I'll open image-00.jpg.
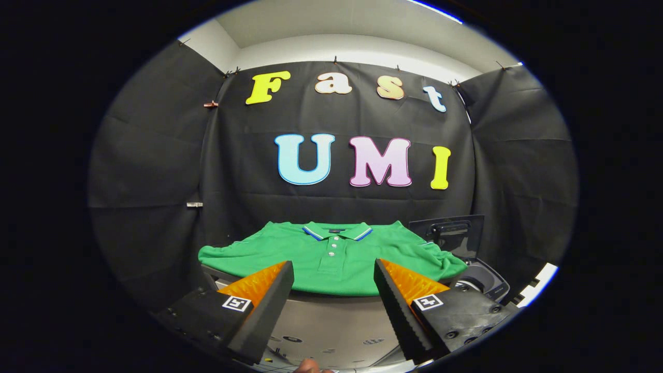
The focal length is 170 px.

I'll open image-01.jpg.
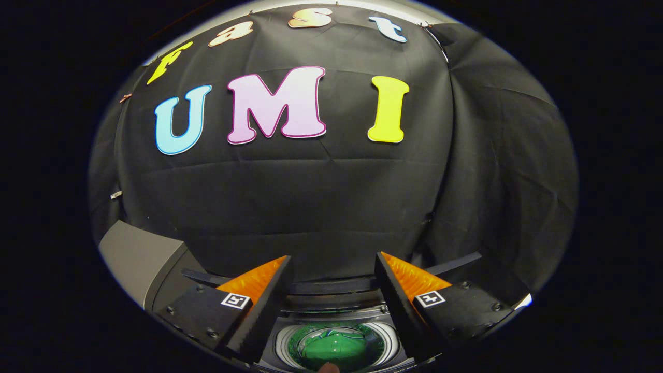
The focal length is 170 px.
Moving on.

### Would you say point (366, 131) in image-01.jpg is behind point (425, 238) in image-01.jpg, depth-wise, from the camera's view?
no

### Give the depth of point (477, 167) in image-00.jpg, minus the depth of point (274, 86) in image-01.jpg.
18.2 inches

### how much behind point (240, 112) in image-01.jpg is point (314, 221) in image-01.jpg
8.3 inches

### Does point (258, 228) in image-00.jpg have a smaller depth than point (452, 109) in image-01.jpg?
no

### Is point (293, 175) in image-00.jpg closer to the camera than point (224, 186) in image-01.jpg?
no

